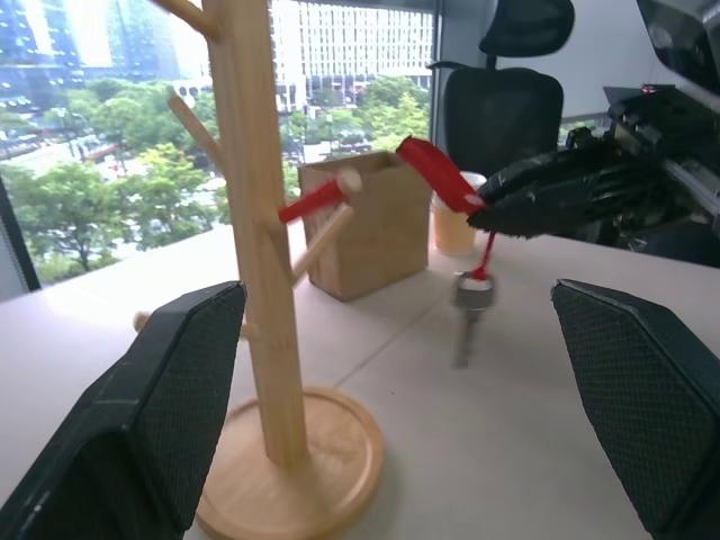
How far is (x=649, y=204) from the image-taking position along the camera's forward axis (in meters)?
0.19

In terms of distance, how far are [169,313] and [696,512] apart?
0.09m

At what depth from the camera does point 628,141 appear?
0.19m

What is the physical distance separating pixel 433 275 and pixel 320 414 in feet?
0.95

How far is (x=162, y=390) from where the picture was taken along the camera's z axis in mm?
62

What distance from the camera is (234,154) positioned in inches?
7.84

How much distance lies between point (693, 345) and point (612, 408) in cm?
1.8

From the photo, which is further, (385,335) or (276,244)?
(385,335)

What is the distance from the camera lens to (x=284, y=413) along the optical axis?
0.27 m

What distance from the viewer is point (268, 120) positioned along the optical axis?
0.20 m

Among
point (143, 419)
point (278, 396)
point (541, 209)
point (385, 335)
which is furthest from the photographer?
point (385, 335)

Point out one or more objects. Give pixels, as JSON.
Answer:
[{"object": "small dark key", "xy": [468, 302]}]

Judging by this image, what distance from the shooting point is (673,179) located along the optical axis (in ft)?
0.57

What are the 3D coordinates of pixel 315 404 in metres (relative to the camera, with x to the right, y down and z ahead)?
(-0.033, 0.099, 0.329)

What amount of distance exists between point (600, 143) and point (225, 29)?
0.556 ft

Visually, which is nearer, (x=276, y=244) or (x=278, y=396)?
(x=276, y=244)

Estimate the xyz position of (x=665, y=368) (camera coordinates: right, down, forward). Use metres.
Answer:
(0.045, 0.014, 0.065)

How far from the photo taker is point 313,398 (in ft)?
1.10
